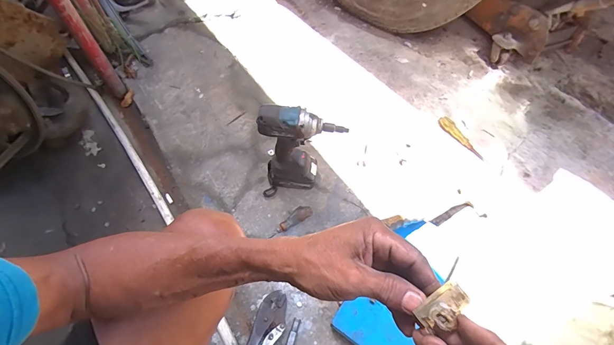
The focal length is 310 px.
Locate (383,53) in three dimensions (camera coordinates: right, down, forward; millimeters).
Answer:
(257, -401, 1025)

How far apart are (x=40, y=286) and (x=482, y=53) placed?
1.239 metres

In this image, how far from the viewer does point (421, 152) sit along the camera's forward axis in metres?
0.832

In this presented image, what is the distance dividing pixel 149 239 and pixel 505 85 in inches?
42.34

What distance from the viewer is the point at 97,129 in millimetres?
827

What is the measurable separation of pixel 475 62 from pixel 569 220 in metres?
0.558

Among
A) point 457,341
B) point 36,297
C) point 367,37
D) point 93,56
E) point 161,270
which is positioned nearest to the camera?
point 457,341

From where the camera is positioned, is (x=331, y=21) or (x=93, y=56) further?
(x=331, y=21)

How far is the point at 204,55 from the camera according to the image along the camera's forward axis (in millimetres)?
983

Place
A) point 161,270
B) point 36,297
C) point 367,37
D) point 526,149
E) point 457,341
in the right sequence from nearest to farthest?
point 457,341, point 36,297, point 161,270, point 526,149, point 367,37

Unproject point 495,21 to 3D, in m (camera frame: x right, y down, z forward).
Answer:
(0.619, -0.496, 1.006)

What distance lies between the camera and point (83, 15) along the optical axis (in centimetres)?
82.0

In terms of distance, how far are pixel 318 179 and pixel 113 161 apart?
1.773 ft

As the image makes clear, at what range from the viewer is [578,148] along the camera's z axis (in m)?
0.856

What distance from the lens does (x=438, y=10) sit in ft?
2.967

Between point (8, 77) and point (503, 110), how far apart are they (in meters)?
1.238

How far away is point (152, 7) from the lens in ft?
3.429

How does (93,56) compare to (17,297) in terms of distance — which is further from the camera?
(93,56)

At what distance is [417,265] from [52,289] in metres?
0.311

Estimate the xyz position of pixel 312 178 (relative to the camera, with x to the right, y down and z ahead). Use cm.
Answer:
(1.4, 1.5, 74.6)

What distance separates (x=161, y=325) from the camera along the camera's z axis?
0.345 m

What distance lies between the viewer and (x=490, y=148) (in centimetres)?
85.1
